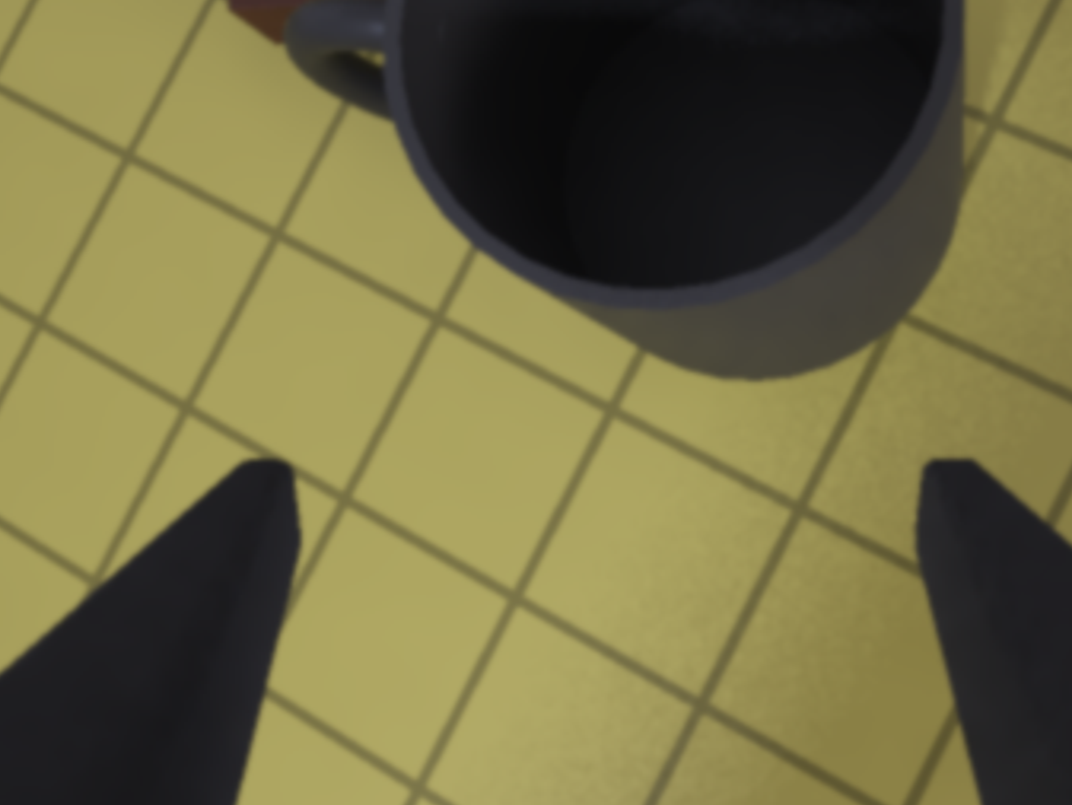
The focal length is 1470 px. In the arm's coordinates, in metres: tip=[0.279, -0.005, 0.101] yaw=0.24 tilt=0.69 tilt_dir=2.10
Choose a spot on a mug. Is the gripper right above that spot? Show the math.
Mug: pixel (679, 55)
Going straight down, the gripper lands at: (808, 520)
Gap right in the picture ≈ -0.026 m
Gap up in the picture ≈ 0.104 m
Picture right, in the arm's axes = (cos(yaw), sin(yaw)) = (cos(0.24), sin(0.24)) = (0.971, 0.238)
Picture up, in the arm's axes = (-sin(yaw), cos(yaw)) = (-0.238, 0.971)
Move = gap right · picture right + gap up · picture up = -0.026 · (0.971, 0.238) + 0.104 · (-0.238, 0.971) = (-0.050, 0.095) m
Target = tip + move = (0.279, -0.005) + (-0.050, 0.095) = (0.229, 0.090) m
Distance to move = √((-0.050)² + 0.095²) = 0.107 m
Lined up (within 0.02 m)? 0.107 ≥ 0.02, so no
